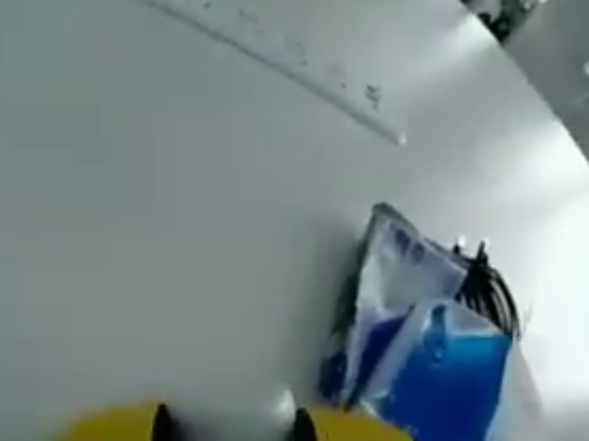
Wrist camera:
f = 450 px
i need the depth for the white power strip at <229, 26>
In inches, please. The white power strip at <229, 26> sits about 10.8 in away.
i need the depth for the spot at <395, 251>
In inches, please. The spot at <395, 251> sits about 10.2 in away.
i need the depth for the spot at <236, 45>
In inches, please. The spot at <236, 45> sits about 10.8 in away.
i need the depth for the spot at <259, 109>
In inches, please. The spot at <259, 109> sits about 10.5 in away.
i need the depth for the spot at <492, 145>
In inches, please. The spot at <492, 145> sits about 18.3 in away.
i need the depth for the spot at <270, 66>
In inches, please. The spot at <270, 66> sits about 11.3 in away.
